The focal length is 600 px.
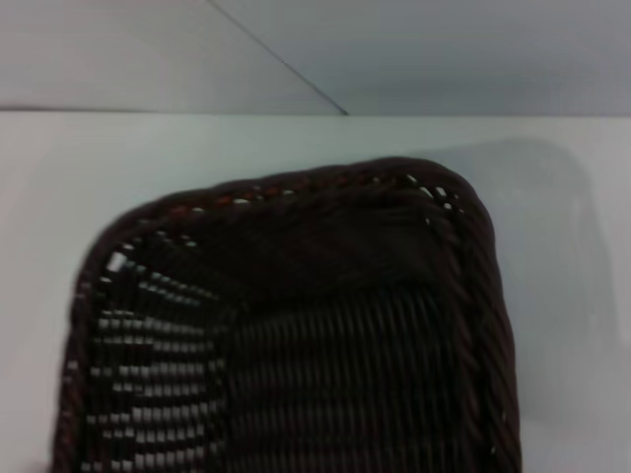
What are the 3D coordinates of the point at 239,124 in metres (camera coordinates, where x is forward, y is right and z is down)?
(0.423, -0.059, -0.080)

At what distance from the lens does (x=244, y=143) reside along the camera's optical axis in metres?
0.42

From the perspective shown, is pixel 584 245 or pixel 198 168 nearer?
pixel 584 245

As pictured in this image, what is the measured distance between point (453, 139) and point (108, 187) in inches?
10.97

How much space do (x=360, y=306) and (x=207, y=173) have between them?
15.6cm

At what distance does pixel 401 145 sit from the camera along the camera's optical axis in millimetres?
361

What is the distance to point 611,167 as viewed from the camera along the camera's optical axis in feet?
1.01

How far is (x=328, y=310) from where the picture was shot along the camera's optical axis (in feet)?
1.19

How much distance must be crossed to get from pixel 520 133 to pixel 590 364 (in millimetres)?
127

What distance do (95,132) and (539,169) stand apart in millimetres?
357

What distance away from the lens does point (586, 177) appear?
0.31m

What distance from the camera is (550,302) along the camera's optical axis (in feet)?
1.01

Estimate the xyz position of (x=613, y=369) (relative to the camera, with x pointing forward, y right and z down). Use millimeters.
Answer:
(288, 139, 63)

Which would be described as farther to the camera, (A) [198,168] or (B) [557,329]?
(A) [198,168]

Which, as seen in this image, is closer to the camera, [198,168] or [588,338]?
[588,338]

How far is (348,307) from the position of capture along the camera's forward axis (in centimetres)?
35.7

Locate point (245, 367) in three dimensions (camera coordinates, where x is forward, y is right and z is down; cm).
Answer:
(37.1, -4.7, 8.0)

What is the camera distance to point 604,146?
1.017 feet

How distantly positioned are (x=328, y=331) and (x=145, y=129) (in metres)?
0.23

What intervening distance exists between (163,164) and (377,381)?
23.5 cm

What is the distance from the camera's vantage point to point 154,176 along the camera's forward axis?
1.494ft
